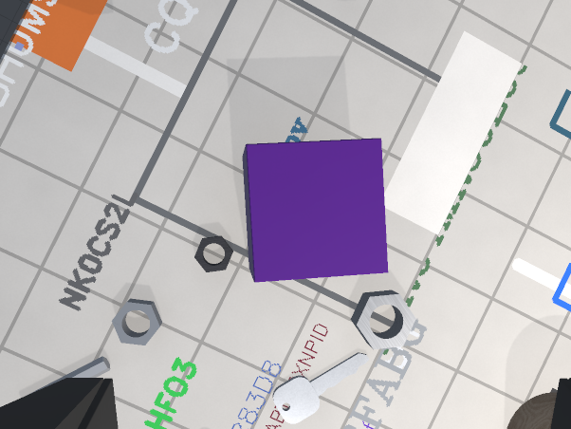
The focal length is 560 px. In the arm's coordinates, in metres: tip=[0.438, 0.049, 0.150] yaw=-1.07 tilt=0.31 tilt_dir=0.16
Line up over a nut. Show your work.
Nut: at (208, 265)
Where the gripper would land: (273, 290)
Offset right in the image ≈ -0.032 m
Offset up in the image ≈ 0.013 m
Image right, in the arm's axes = (cos(yaw), sin(yaw)) = (cos(-1.07), sin(-1.07)) = (0.480, -0.877)
Image up, in the arm's axes = (-sin(yaw), cos(yaw)) = (0.877, 0.480)
Move = offset right · image right + offset up · image up = -0.032 · (0.480, -0.877) + 0.013 · (0.877, 0.480) = (-0.004, 0.034) m
Target = tip + move = (0.438, 0.049) + (-0.004, 0.034) = (0.434, 0.083) m
Length of the move = √((-0.004)² + 0.034²) = 0.034 m
Lined up to begin with (within 0.02 m)? 0.034 ≥ 0.02, so no
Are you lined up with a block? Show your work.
Block: at (315, 209)
Where the gripper would land: (273, 290)
Offset right in the image ≈ 0.013 m
Offset up in the image ≈ 0.040 m
Image right, in the arm's axes = (cos(yaw), sin(yaw)) = (cos(-1.07), sin(-1.07)) = (0.480, -0.877)
Image up, in the arm's axes = (-sin(yaw), cos(yaw)) = (0.877, 0.480)
Move = offset right · image right + offset up · image up = 0.013 · (0.480, -0.877) + 0.040 · (0.877, 0.480) = (0.041, 0.008) m
Target = tip + move = (0.438, 0.049) + (0.041, 0.008) = (0.479, 0.057) m
Length of the move = √(0.041² + 0.008²) = 0.042 m
Lined up (within 0.02 m)? 0.042 ≥ 0.02, so no
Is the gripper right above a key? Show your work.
Key: at (310, 391)
Where the gripper would land: (273, 290)
Offset right in the image ≈ 0.018 m
Offset up in the image ≈ -0.051 m
Image right, in the arm's axes = (cos(yaw), sin(yaw)) = (cos(-1.07), sin(-1.07)) = (0.480, -0.877)
Image up, in the arm's axes = (-sin(yaw), cos(yaw)) = (0.877, 0.480)
Move = offset right · image right + offset up · image up = 0.018 · (0.480, -0.877) + (-0.051) · (0.877, 0.480) = (-0.036, -0.040) m
Target = tip + move = (0.438, 0.049) + (-0.036, -0.040) = (0.402, 0.009) m
Length of the move = √((-0.036)² + (-0.040)²) = 0.054 m
Lined up (within 0.02 m)? 0.054 ≥ 0.02, so no
